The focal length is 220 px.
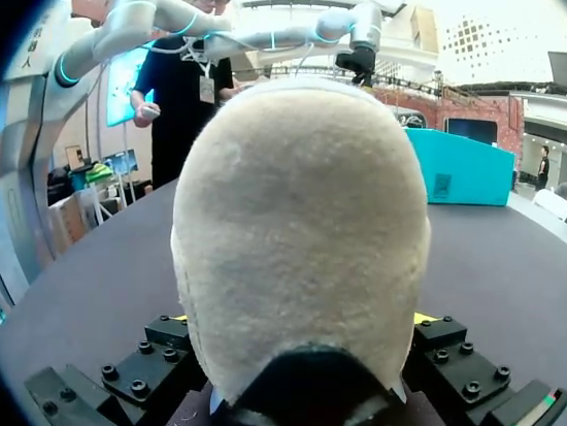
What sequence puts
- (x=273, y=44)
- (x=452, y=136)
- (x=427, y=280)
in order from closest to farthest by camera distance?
(x=427, y=280) → (x=452, y=136) → (x=273, y=44)

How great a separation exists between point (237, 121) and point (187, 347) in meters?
0.08

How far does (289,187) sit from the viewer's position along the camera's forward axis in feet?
0.15

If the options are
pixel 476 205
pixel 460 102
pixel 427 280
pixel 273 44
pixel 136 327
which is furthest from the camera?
pixel 460 102

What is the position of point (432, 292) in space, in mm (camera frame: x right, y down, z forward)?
(120, 63, 137)

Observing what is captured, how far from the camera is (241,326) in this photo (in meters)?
0.05

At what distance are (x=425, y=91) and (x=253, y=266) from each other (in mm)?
6207

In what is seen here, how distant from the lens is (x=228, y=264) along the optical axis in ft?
0.16

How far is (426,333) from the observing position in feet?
0.19

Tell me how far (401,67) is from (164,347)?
234.63 inches

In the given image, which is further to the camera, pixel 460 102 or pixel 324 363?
pixel 460 102

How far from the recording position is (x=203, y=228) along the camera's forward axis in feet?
0.17

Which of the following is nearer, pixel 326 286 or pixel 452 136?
pixel 326 286

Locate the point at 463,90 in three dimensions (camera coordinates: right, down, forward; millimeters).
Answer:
(4696, -3529, 3635)

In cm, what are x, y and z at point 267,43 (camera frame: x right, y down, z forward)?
(-7.3, -57.9, 57.6)

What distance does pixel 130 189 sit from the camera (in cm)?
190.8

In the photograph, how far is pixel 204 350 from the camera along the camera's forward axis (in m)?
0.05

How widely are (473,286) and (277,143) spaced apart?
207 mm

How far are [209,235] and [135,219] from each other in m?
0.39

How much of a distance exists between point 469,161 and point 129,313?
55.5 centimetres

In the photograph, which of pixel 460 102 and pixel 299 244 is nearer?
pixel 299 244

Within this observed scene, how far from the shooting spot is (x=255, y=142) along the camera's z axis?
1.80 inches

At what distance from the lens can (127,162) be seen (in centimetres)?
223.7
